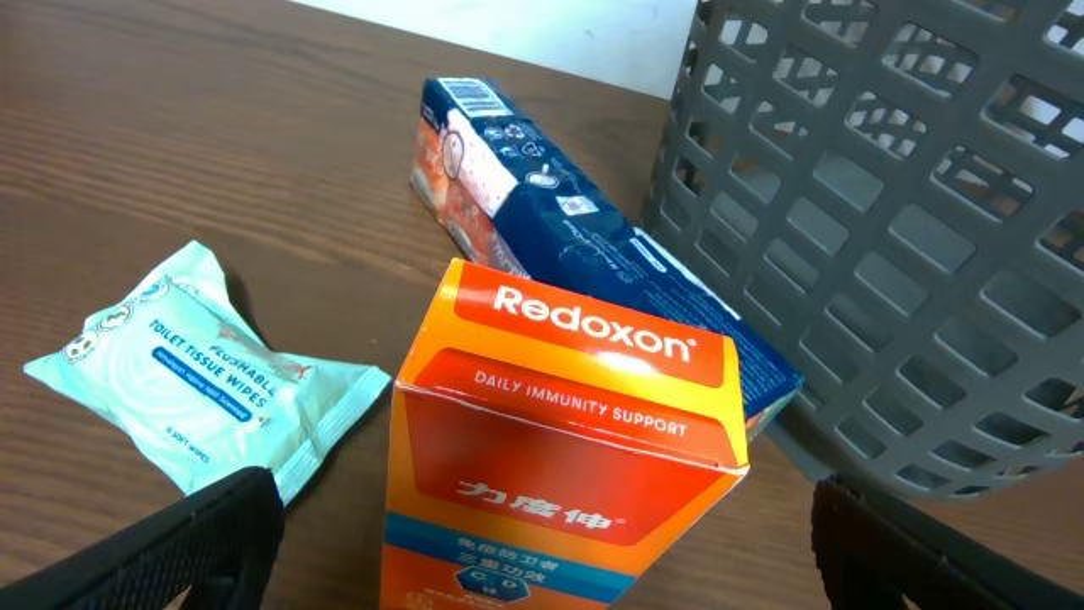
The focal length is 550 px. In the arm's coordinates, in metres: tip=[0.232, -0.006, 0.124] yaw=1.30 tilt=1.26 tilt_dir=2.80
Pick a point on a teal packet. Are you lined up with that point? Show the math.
Teal packet: at (224, 405)
Going straight down, the gripper lands: below the image
Offset right in the image ≈ -0.096 m
Offset up in the image ≈ 0.071 m
Image right, in the arm's axes = (cos(yaw), sin(yaw)) = (cos(1.30), sin(1.30)) = (0.267, 0.964)
Image up, in the arm's axes = (-sin(yaw), cos(yaw)) = (-0.964, 0.267)
Move = offset right × image right + offset up × image up = -0.096 × (0.267, 0.964) + 0.071 × (-0.964, 0.267) = (-0.094, -0.074) m
Target = tip + move = (0.232, -0.006) + (-0.094, -0.074) = (0.138, -0.080) m
Distance to move = √((-0.094)² + (-0.074)²) = 0.120 m
Lined up (within 0.02 m)? 0.120 ≥ 0.02, so no
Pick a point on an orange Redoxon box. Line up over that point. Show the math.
Orange Redoxon box: at (566, 456)
Going straight down, the gripper lands: below the image
Offset right in the image ≈ 0.005 m
Offset up in the image ≈ 0.012 m
Image right, in the arm's axes = (cos(yaw), sin(yaw)) = (cos(1.30), sin(1.30)) = (0.267, 0.964)
Image up, in the arm's axes = (-sin(yaw), cos(yaw)) = (-0.964, 0.267)
Move = offset right × image right + offset up × image up = 0.005 × (0.267, 0.964) + 0.012 × (-0.964, 0.267) = (-0.010, 0.008) m
Target = tip + move = (0.232, -0.006) + (-0.010, 0.008) = (0.222, 0.002) m
Distance to move = √((-0.010)² + 0.008²) = 0.013 m
Lined up already (within 0.02 m)? 0.013 < 0.02, so yes
